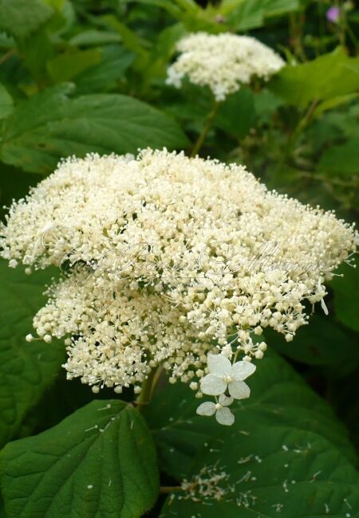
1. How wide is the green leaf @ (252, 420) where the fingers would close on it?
Best guess: 3.5 in.
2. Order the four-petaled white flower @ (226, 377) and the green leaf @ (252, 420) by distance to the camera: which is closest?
the four-petaled white flower
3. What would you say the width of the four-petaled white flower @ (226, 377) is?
That'd be about 0.7 in.
